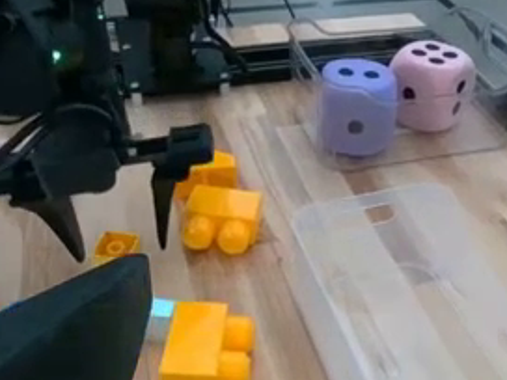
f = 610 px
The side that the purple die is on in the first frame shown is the right.
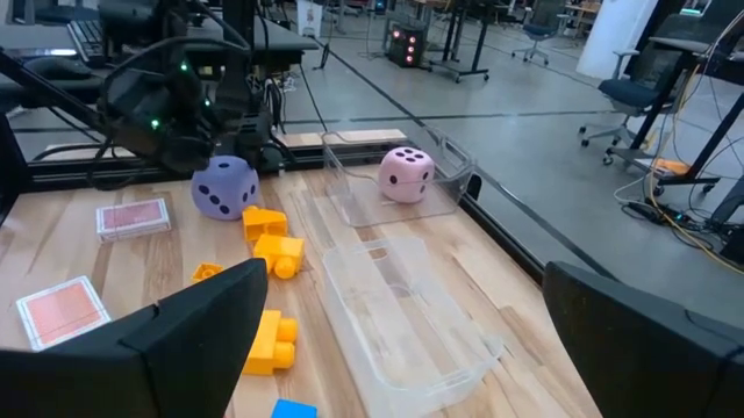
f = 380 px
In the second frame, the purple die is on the left.
